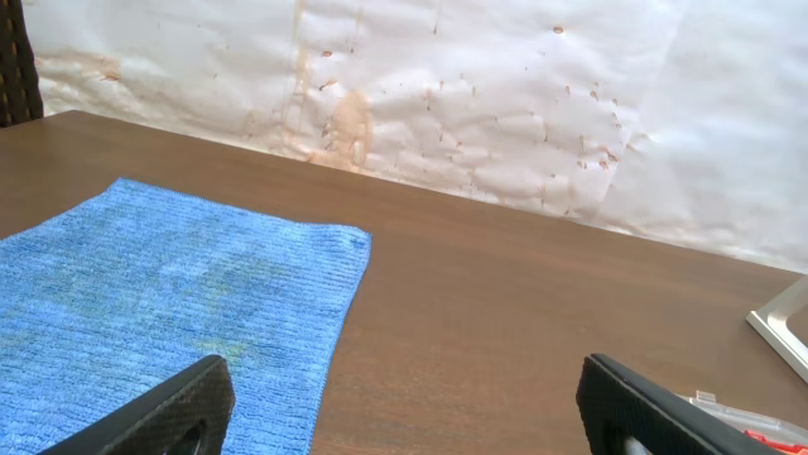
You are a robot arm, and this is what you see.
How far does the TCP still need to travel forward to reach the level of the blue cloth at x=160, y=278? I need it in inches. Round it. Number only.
8
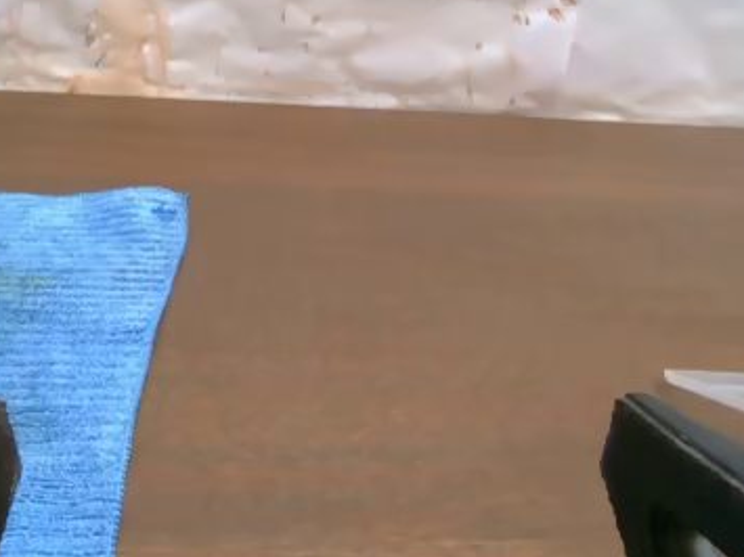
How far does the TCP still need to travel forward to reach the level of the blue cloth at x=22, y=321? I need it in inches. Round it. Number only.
8
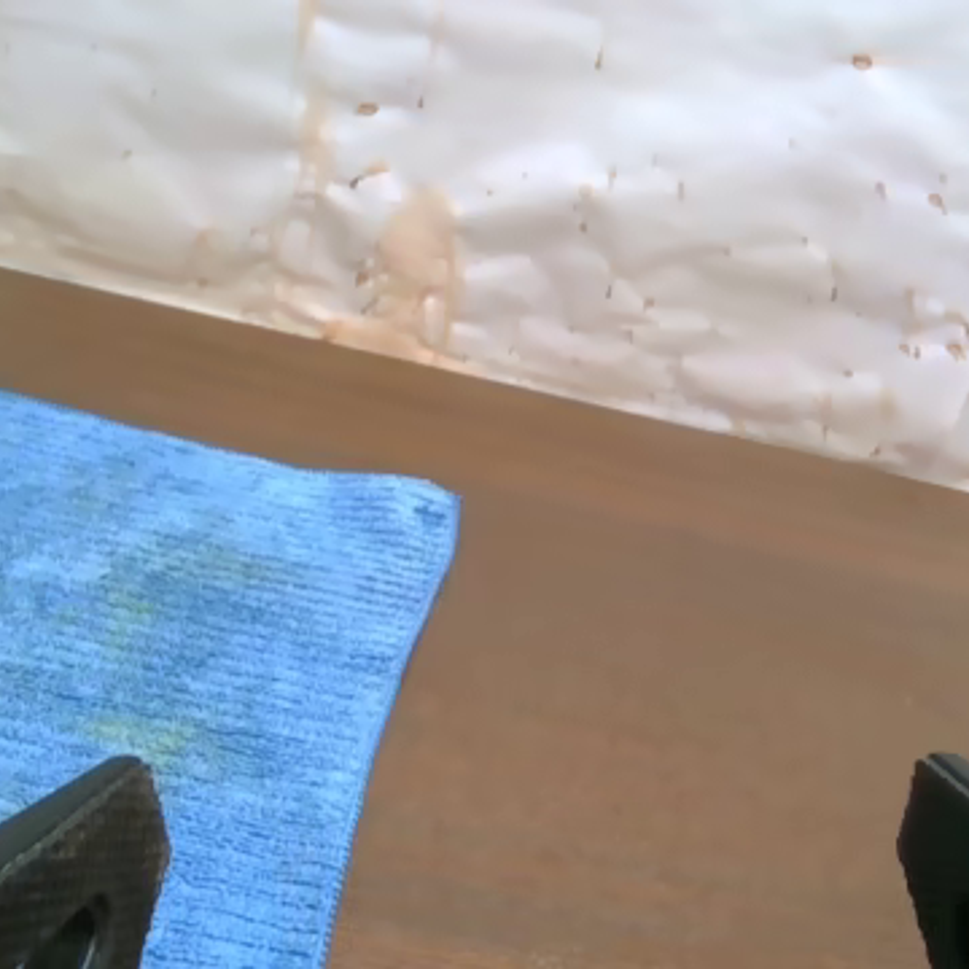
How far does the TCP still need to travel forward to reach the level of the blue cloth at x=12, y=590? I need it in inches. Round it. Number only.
8
